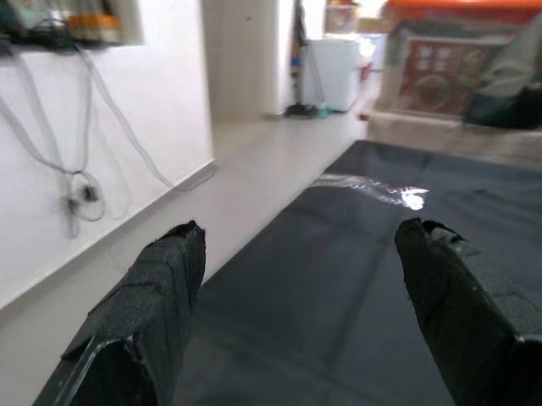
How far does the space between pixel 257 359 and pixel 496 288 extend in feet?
0.76

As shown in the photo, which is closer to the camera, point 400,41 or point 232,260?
point 232,260

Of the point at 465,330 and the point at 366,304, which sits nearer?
the point at 465,330

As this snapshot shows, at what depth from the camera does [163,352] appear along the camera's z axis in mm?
69

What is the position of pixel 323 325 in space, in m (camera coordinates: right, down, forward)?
(0.047, 0.109, 0.294)

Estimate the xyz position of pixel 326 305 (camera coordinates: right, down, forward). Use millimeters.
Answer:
(53, 99, 315)

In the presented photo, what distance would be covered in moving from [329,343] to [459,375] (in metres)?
0.22

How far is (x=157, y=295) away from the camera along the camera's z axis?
68 millimetres

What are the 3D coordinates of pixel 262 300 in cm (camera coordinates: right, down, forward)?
(-0.6, 9.5, 32.0)

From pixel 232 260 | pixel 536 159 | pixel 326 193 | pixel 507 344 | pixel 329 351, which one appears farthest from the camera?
pixel 536 159

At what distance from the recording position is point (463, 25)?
33.99 inches

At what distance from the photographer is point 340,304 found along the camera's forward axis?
31.6cm

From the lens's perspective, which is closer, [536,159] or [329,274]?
[329,274]

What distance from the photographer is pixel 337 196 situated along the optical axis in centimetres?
50.2

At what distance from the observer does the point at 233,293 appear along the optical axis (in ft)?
1.07

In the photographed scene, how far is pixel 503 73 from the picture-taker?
0.85m

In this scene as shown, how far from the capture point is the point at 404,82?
37.66 inches

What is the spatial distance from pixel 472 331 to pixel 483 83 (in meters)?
1.00

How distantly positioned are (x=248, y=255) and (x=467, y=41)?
86.1cm

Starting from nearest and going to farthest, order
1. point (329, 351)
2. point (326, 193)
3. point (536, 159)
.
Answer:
1. point (329, 351)
2. point (326, 193)
3. point (536, 159)

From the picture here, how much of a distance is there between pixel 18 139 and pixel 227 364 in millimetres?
1224

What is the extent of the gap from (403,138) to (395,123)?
4.8cm

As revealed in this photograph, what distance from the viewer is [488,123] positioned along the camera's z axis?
0.88 metres
